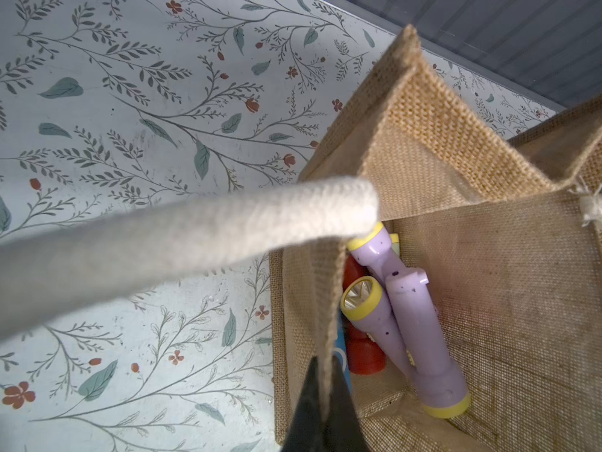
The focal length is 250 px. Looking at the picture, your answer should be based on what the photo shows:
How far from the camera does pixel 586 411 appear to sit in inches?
5.82

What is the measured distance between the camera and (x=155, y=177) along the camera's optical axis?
0.274 meters

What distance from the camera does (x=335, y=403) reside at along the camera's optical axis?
7.0cm

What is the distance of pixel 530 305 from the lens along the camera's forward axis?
0.174 metres

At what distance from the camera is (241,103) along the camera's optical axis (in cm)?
31.2

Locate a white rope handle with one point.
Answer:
(158,242)

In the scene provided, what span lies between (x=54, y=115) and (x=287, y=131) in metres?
0.225

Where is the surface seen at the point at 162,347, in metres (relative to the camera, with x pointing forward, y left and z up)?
(0.257, 0.133, -0.110)

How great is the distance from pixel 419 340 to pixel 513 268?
9.2 cm

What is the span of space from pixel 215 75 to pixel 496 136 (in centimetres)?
31.4

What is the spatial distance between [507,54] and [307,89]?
1.442 feet

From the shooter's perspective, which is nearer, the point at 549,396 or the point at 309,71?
the point at 549,396

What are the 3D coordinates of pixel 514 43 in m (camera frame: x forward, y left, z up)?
(0.437, -0.399, 0.320)

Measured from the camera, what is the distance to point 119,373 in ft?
0.804

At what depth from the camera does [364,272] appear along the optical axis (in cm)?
24.4

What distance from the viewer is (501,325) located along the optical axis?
0.641 feet

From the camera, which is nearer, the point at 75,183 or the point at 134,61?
the point at 75,183
